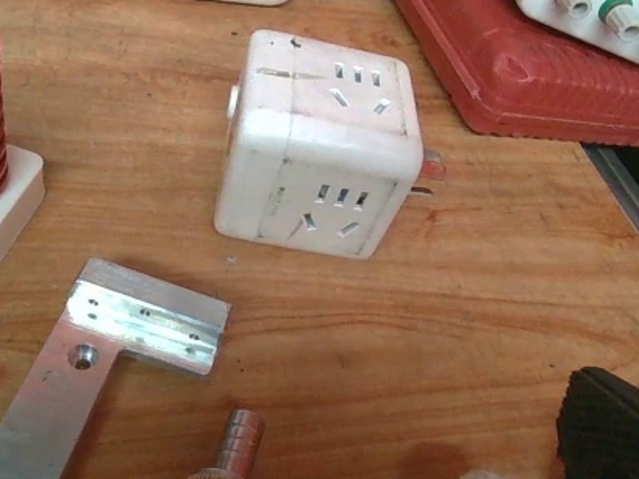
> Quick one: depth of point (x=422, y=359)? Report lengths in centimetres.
20.9 cm.
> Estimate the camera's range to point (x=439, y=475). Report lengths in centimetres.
18.6 cm.
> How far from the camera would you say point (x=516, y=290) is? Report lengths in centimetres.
24.1 cm.
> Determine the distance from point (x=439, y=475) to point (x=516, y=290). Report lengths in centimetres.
8.4 cm.
